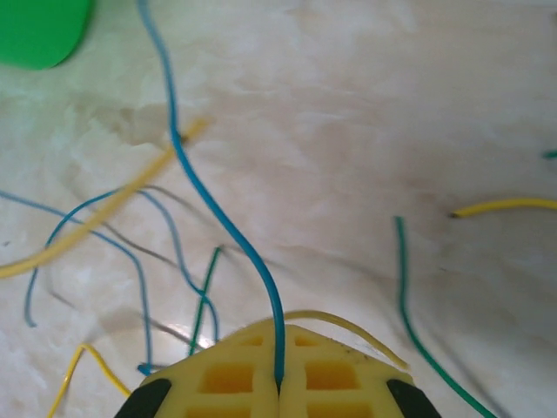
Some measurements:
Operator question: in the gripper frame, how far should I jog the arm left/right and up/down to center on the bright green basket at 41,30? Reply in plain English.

Shift 130 mm left and 81 mm up.

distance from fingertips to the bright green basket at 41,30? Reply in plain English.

About 209 mm straight-line.

